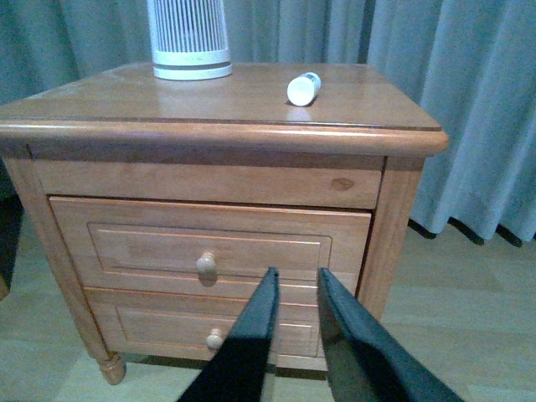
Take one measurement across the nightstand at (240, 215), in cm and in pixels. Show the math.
Actual span ~ 45.0 cm
Endpoints: (36, 230), (412, 204)
Span in pixels = sqrt((412 - 36)**2 + (230 - 204)**2) = 377 px
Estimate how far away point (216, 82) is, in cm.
49.5
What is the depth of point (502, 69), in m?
0.748
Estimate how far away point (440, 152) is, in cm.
30.9
